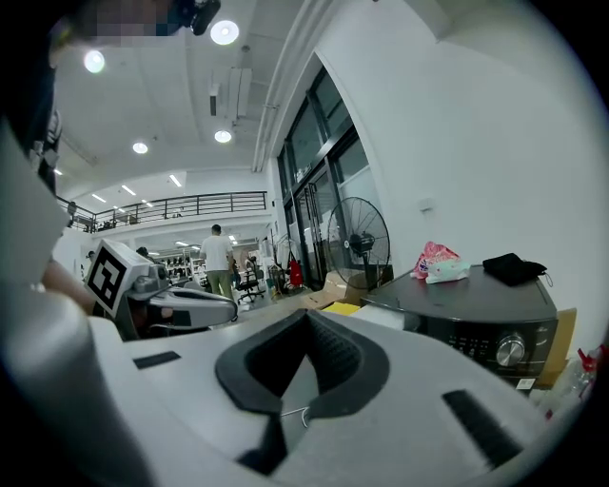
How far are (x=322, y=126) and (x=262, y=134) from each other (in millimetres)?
2541

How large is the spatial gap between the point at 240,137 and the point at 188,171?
2340 mm

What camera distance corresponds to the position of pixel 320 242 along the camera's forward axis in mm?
2909

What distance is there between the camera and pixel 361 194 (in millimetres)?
1853

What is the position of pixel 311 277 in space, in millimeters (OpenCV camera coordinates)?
(131, 961, 3462)

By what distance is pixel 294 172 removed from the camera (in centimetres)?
383.5

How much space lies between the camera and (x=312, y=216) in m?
3.020

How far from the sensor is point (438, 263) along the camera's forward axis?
42.0 centimetres

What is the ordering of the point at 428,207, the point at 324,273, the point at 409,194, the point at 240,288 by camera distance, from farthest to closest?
the point at 240,288, the point at 324,273, the point at 409,194, the point at 428,207

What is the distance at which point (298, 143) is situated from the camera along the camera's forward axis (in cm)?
348.5

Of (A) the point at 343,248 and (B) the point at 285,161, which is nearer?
(A) the point at 343,248

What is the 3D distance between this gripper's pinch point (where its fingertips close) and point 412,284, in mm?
619

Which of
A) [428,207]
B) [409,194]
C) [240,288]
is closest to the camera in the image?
[428,207]

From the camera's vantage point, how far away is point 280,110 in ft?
10.391

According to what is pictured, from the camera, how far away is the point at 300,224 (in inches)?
143.86

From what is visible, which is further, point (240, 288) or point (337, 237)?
point (240, 288)

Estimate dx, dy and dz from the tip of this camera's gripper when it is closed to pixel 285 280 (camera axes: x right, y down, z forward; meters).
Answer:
(-0.522, 1.025, 3.484)

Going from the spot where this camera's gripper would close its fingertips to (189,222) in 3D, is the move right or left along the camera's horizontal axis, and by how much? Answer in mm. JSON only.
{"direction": "left", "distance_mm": 3861}

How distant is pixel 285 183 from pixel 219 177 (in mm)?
2662

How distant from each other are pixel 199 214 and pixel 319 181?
4.132 meters

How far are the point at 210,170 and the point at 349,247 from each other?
5.861m

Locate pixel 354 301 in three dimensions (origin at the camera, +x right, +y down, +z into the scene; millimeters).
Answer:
(548, 724, 1502)

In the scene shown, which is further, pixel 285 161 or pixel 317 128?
pixel 285 161

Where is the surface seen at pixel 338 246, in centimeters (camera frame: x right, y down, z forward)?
(53.7, 13.8, 236.0)

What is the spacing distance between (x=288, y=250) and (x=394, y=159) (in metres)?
2.967

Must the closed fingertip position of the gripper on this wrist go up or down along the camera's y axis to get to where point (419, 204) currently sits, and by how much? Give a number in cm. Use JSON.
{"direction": "up", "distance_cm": 31.3}

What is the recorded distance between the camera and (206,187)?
437.4 cm
